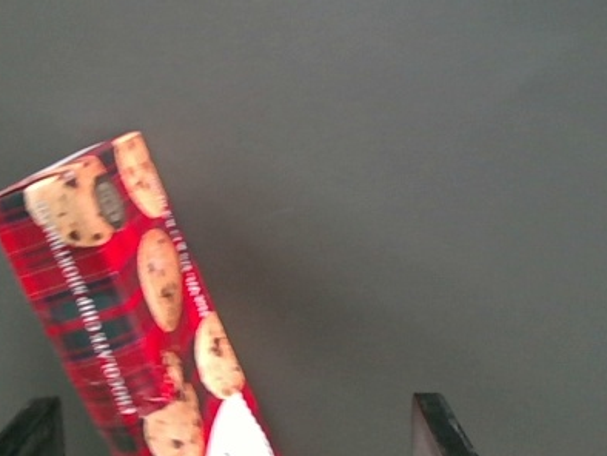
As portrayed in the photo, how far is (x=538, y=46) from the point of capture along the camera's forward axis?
282mm

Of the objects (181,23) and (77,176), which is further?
(181,23)

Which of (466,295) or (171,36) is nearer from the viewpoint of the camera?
(171,36)

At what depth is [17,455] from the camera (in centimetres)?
12.2

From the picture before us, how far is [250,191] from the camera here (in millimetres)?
305

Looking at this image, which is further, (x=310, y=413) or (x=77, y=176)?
(x=310, y=413)

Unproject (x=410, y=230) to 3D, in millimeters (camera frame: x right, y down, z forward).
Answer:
(54, 1, 309)

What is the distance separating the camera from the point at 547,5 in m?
0.277

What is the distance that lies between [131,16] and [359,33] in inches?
4.32

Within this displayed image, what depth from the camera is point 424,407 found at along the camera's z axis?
0.139m

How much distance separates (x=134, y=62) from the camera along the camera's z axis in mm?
286

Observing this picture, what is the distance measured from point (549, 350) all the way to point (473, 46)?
0.165 m

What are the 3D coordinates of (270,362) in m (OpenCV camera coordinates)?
(-0.019, 0.074, 0.332)

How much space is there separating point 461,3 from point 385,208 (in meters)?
0.104

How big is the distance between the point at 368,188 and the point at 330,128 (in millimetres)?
36

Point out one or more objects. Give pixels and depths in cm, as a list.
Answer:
- box (134, 321): 23.7 cm

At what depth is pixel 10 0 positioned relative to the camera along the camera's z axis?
0.278 meters

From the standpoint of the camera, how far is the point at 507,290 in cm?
31.6
